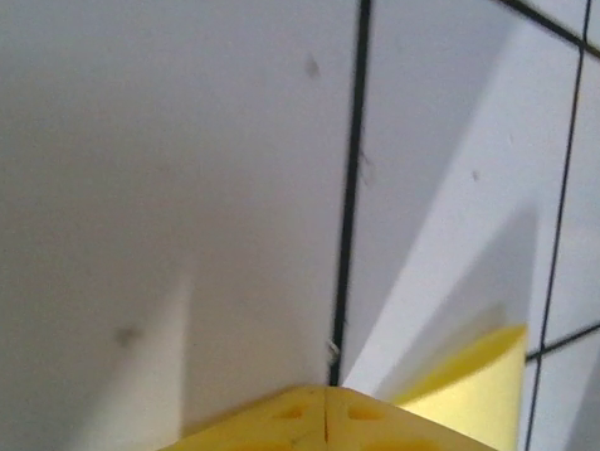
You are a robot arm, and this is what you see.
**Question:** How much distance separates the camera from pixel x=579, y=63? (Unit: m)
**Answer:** 0.153 metres

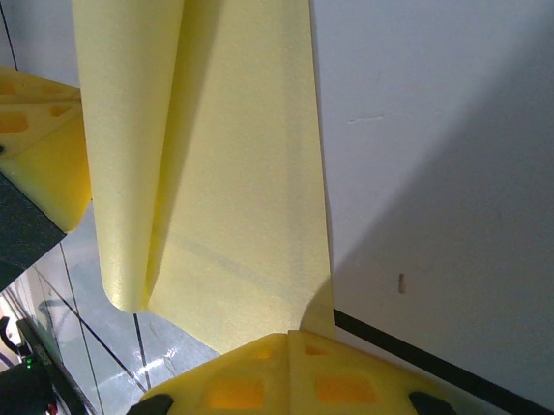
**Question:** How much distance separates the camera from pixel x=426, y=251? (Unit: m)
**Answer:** 0.062 metres

